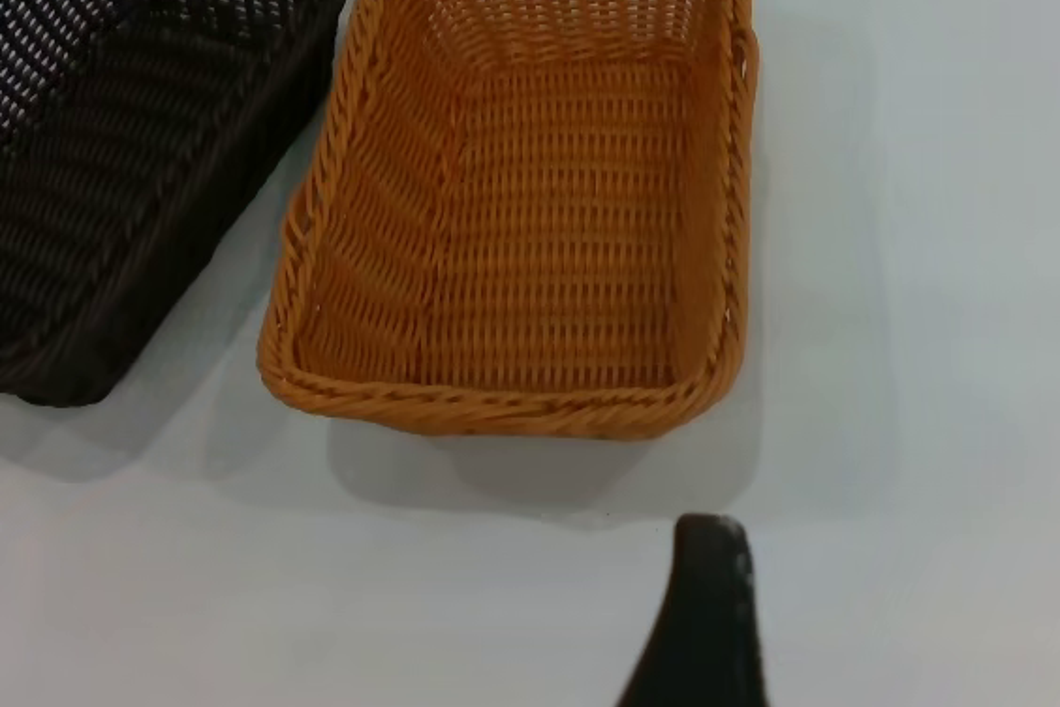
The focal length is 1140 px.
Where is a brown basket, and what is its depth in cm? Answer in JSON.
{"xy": [529, 177], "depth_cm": 60.5}
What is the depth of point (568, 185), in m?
0.599
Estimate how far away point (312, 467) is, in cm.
53.2
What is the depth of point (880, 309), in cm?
54.5
